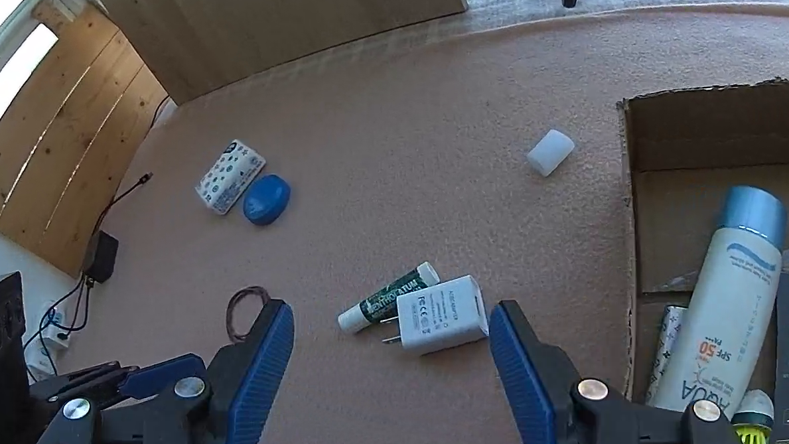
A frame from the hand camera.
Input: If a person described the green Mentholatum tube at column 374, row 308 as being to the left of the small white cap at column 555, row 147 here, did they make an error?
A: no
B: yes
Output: A
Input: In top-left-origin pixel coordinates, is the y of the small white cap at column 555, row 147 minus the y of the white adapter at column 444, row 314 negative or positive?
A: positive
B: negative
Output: B
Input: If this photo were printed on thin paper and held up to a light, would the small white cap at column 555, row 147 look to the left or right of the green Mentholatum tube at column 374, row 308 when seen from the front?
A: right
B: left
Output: A
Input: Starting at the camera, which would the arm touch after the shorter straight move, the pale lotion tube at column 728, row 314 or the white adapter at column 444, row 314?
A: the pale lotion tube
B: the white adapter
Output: A
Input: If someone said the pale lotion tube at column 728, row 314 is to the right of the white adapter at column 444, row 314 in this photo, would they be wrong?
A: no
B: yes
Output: A
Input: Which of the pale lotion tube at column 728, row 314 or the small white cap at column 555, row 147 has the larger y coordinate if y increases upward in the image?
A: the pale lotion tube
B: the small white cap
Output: B
